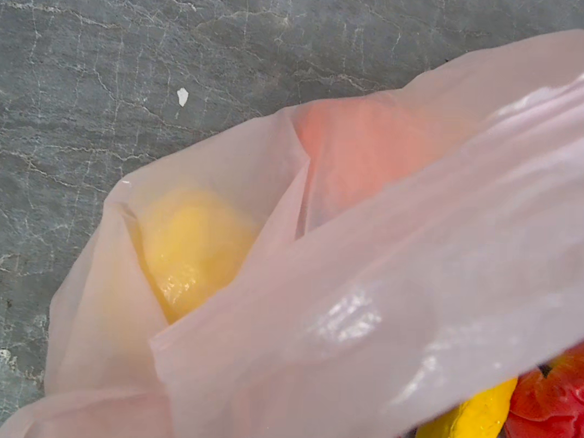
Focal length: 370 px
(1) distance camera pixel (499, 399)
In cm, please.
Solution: Looks like 19.1 centimetres.
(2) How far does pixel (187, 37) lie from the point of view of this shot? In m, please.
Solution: Around 0.212 metres.
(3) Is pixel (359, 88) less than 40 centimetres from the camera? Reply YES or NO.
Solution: YES
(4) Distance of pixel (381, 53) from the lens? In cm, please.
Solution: 25.7 centimetres or so.
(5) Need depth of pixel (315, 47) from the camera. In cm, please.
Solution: Roughly 24.0 centimetres.
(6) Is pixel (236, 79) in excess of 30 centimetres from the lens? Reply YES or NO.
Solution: NO
